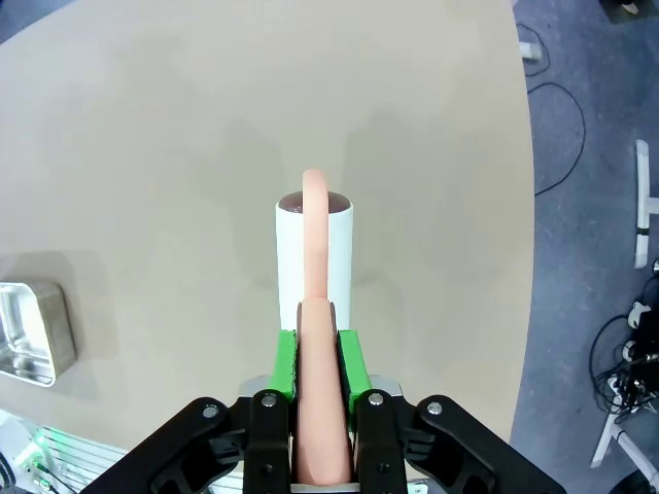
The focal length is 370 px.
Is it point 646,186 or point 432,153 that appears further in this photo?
point 646,186

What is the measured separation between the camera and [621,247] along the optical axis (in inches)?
42.79

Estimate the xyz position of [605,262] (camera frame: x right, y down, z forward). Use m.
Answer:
(1.002, 0.033, 1.104)

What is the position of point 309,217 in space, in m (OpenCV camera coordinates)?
(-0.009, -0.016, 0.165)

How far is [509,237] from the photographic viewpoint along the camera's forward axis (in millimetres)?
314

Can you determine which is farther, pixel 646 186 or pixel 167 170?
pixel 646 186

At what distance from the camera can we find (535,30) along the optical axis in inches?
39.12

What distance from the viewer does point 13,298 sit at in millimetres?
385

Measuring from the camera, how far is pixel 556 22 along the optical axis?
97.5 centimetres

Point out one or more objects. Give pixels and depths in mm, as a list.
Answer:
- roller [290, 258]: 188 mm

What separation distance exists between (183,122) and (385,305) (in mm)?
257

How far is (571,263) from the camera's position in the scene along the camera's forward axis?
112.2 cm

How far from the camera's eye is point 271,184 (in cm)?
32.8

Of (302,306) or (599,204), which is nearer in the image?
(302,306)

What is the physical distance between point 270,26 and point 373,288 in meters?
0.264

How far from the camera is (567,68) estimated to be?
3.299ft

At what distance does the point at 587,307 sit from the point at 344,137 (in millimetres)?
1276

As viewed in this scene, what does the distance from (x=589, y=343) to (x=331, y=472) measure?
1478 mm
